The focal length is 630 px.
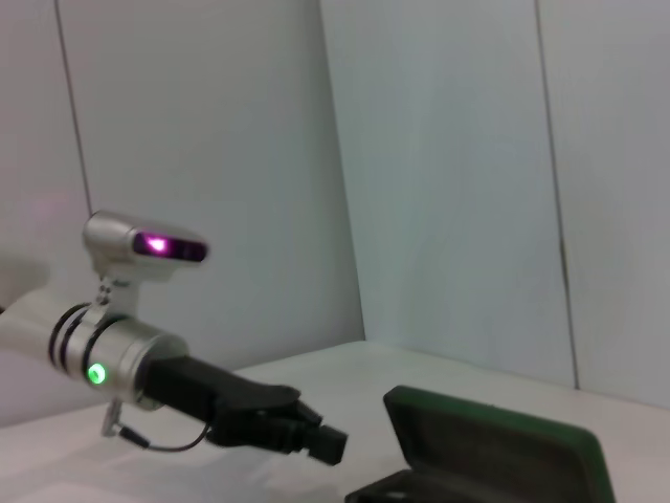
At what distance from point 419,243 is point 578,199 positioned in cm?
24.8

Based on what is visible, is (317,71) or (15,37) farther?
(317,71)

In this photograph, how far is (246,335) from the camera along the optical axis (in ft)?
2.928

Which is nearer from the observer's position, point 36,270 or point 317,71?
point 36,270

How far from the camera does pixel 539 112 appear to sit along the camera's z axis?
60.5 cm

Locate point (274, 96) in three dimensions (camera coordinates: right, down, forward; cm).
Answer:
(-9.4, -21.9, 89.1)

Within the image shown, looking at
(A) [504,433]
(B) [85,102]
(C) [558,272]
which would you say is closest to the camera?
(A) [504,433]

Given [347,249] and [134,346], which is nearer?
[134,346]

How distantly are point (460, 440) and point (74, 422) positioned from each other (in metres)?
0.499

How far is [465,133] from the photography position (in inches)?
27.43

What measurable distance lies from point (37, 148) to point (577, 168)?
0.585 metres

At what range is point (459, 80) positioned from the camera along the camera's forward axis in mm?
692

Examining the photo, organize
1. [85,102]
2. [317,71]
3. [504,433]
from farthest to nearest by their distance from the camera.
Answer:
[317,71] → [85,102] → [504,433]

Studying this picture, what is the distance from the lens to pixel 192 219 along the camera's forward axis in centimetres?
83.8

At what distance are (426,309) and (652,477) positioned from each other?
38.4 cm

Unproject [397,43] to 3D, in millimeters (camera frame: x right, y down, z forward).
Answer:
(67, -255, 774)

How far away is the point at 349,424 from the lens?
2.053ft

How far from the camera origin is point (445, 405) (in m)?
0.409

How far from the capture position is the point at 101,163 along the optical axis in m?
0.772

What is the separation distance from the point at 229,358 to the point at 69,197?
11.71 inches

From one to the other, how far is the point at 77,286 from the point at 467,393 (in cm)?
47.2

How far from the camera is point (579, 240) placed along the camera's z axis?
1.935 feet

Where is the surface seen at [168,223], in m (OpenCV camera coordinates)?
(-0.224, -0.038, 0.821)
